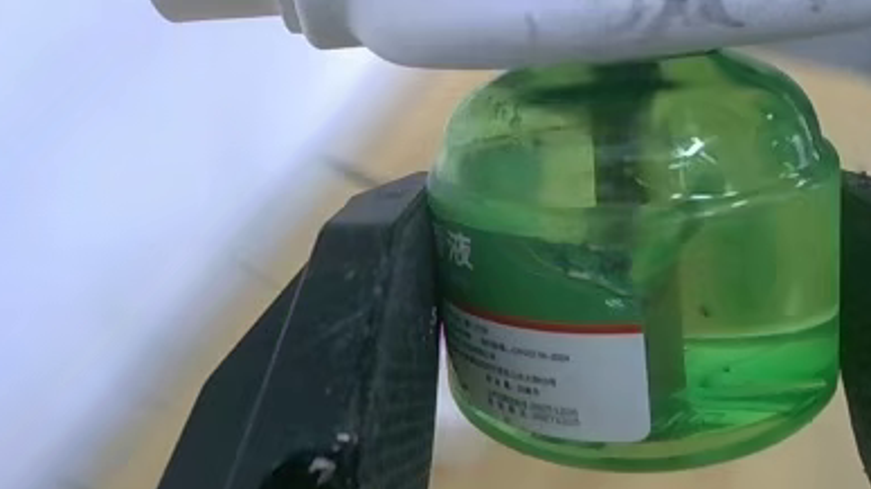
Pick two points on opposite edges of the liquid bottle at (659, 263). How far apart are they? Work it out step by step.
Physical span ≈ 3.8 cm
Opposite edges: (437, 282), (840, 249)
Apparent span = √((840 − 437)² + (282 − 249)²) = 404 px
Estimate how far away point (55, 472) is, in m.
0.249
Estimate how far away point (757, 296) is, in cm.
7.6
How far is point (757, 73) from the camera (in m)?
0.086
